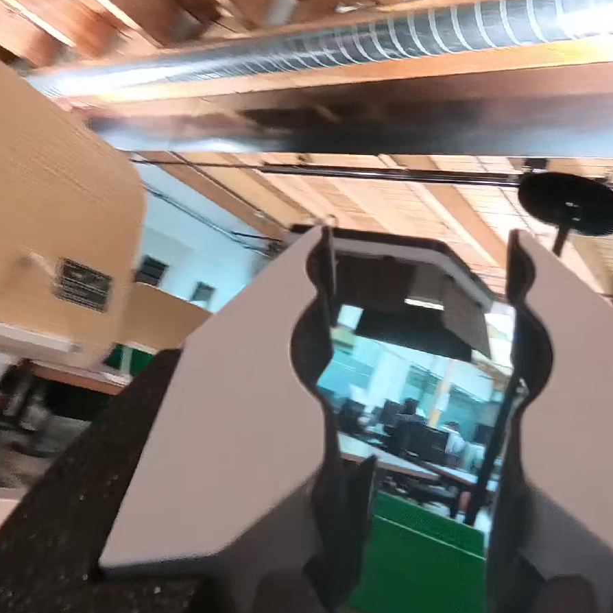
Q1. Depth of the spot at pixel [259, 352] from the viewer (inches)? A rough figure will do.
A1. 4 in

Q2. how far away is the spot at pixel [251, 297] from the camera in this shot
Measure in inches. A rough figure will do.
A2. 4 in

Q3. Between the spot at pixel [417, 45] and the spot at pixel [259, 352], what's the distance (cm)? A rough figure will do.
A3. 277 cm

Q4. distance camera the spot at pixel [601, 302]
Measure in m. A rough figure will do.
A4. 0.10 m

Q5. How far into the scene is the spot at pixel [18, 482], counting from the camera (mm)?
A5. 3053 mm

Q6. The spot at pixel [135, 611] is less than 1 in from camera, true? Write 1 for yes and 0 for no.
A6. 0

